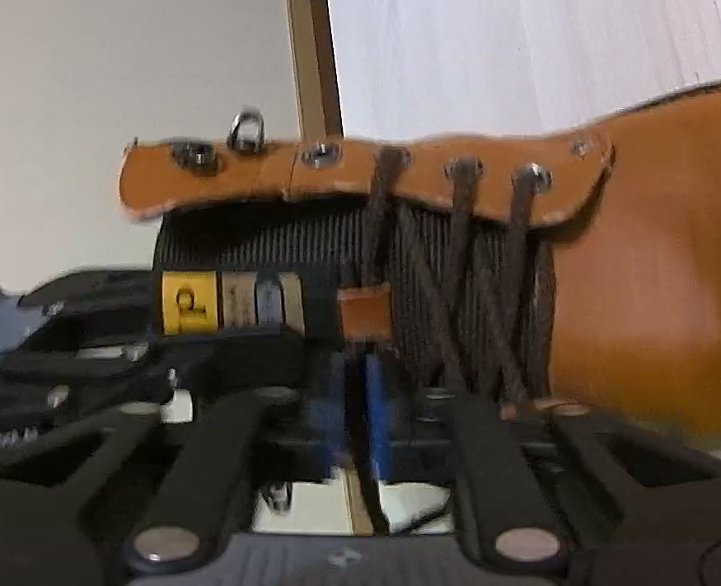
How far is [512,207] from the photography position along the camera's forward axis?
0.171 m

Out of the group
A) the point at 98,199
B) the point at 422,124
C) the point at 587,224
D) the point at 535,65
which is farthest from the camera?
the point at 98,199

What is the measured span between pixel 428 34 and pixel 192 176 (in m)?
0.237

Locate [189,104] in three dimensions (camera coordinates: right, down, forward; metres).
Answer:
(-0.476, -0.519, 1.620)

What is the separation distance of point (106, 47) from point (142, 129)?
0.842 ft

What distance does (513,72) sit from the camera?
0.317 metres

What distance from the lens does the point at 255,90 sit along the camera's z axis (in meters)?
1.725

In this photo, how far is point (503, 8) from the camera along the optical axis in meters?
0.312

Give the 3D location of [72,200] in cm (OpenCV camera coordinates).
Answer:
(-73.6, -22.5, 145.3)

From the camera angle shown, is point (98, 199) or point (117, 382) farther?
point (98, 199)

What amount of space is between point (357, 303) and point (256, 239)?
4.0 centimetres

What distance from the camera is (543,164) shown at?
0.176 m

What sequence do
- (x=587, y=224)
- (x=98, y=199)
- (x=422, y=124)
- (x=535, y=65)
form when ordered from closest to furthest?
(x=587, y=224)
(x=535, y=65)
(x=422, y=124)
(x=98, y=199)

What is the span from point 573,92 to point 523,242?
152 millimetres

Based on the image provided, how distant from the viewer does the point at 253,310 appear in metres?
0.199

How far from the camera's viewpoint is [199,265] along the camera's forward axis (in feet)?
0.666

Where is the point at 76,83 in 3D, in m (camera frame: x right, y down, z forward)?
(-0.753, -0.540, 1.446)

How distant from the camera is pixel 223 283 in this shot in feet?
0.652

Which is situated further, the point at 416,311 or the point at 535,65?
the point at 535,65

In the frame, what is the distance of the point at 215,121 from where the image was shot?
5.444 ft

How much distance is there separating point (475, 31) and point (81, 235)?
1372 mm

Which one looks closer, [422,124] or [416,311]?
[416,311]

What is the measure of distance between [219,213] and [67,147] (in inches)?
57.74
